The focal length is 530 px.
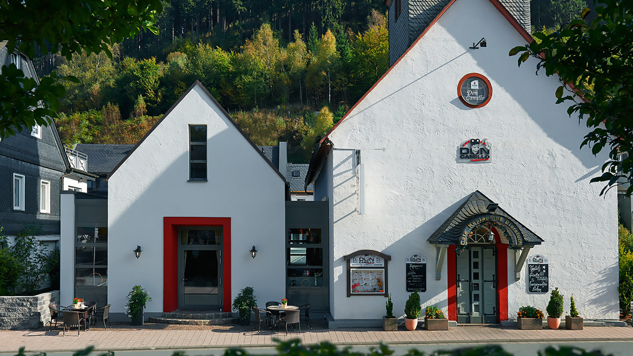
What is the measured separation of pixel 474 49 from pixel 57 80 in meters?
12.4

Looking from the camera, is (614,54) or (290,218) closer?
(614,54)

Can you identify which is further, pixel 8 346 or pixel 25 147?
pixel 25 147

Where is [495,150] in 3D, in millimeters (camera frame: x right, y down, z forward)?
(5243, -795, 15420)

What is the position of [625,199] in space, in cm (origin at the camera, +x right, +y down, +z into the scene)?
(1732, 121, 2942)

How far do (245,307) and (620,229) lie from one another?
21.6 meters

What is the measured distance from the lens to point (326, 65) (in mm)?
62468

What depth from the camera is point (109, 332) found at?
48.2ft

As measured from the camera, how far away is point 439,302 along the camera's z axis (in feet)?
49.6

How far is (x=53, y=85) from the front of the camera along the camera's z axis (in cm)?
561

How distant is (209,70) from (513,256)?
5476 cm

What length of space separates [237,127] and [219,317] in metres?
5.79

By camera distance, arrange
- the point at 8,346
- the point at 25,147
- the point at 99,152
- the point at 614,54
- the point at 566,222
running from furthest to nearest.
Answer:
1. the point at 99,152
2. the point at 25,147
3. the point at 566,222
4. the point at 8,346
5. the point at 614,54

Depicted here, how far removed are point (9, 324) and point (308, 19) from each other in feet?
222

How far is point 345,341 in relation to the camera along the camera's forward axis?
1328cm

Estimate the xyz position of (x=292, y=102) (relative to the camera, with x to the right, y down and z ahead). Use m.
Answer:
(-2.94, -9.33, 65.18)

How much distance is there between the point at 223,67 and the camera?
64147 millimetres

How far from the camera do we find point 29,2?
4804 millimetres

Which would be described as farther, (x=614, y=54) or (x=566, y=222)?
(x=566, y=222)

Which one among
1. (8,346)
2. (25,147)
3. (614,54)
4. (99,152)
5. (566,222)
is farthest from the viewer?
(99,152)

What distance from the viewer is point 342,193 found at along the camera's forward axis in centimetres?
1524

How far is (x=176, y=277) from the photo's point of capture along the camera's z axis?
1658 cm

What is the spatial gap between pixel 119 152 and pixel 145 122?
2494 cm
